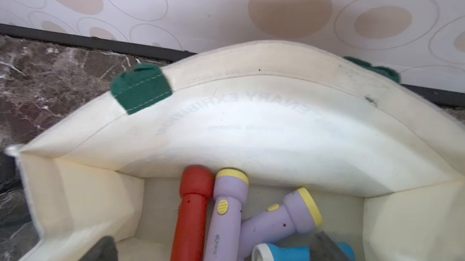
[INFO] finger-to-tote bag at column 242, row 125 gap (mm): 169
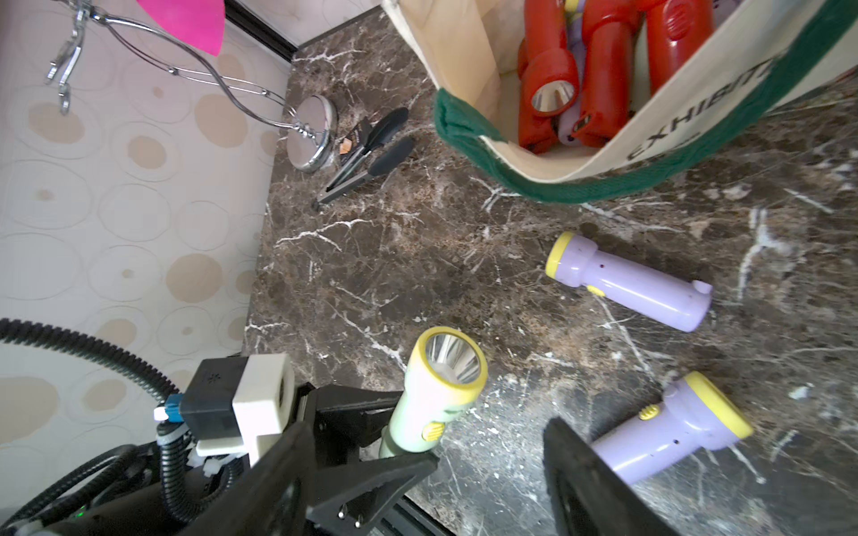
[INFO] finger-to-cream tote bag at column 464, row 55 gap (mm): 274
